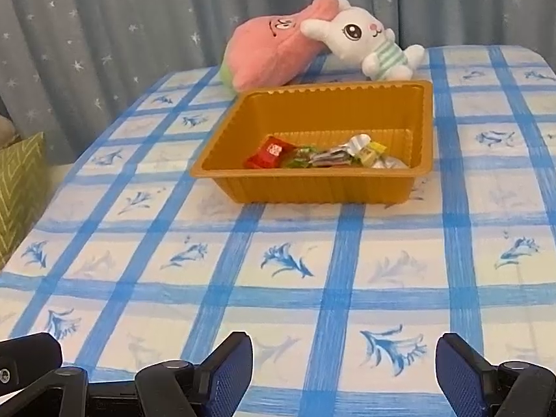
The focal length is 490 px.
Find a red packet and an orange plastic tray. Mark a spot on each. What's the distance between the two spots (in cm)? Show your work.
Red packet: at (269, 153), depth ≈ 61.5 cm
Orange plastic tray: at (421, 121), depth ≈ 58.0 cm
Offset in the image plane ≈ 19.2 cm
Depth offset = 61.5 - 58.0 = 3.5 cm
Distance = sqrt(offset in the image plane^2 + depth offset^2) = sqrt(19.2^2 + 3.5^2) = 19.5 cm
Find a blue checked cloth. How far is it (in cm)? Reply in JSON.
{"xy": [410, 271], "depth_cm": 46.3}
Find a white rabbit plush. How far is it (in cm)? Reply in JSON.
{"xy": [365, 39], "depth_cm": 71.0}
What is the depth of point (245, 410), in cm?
36.2
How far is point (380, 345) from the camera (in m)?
0.399
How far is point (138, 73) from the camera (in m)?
1.072
